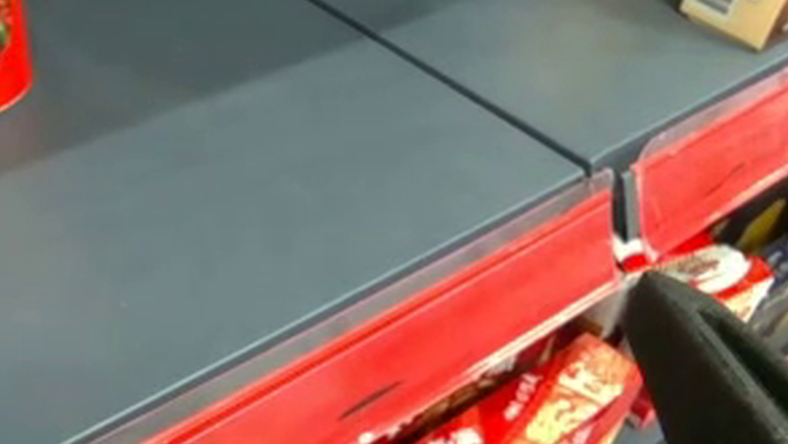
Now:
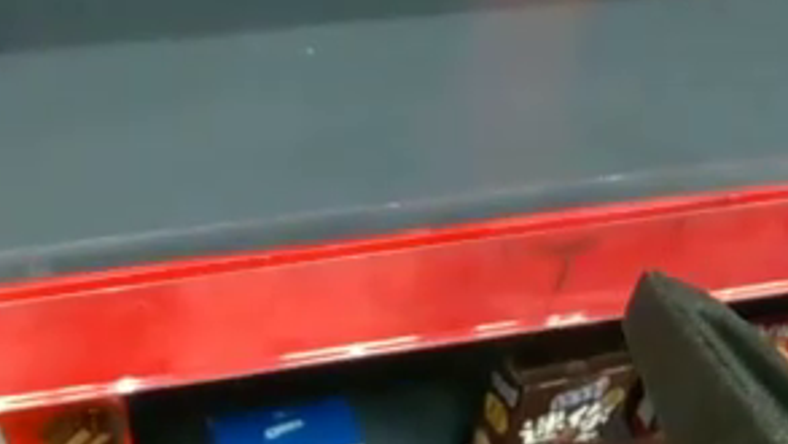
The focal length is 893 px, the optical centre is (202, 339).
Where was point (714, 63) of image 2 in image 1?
[143, 232]
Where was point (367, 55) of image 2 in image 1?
out of view
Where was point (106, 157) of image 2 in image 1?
out of view
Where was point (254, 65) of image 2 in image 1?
out of view
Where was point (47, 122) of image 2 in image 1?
out of view
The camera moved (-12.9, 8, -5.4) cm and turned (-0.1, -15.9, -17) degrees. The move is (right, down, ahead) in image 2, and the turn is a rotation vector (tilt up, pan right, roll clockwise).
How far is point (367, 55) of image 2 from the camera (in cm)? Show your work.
Same point in image 1: out of view, so can't triangulate
Estimated depth ≈ 35.0 cm
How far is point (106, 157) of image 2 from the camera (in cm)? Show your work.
Same point in image 1: out of view, so can't triangulate
Estimated depth ≈ 30.0 cm
